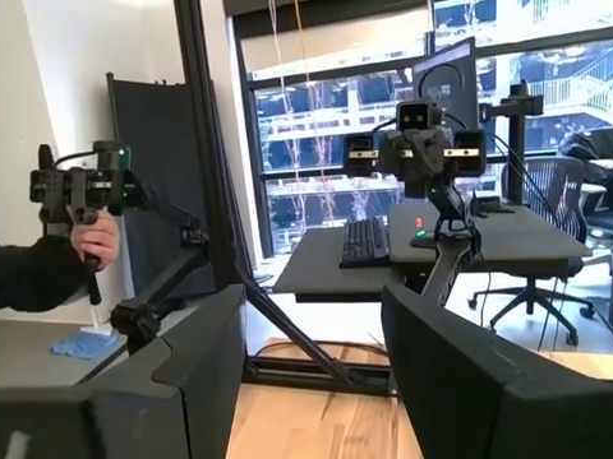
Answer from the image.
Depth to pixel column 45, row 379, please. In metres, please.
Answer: 2.461
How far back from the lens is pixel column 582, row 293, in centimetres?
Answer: 287.6
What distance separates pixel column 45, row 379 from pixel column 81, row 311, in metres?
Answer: 0.752
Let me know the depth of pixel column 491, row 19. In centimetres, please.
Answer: 338.9
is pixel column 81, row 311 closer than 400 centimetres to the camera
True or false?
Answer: True.
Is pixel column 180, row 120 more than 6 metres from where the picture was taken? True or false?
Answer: False.
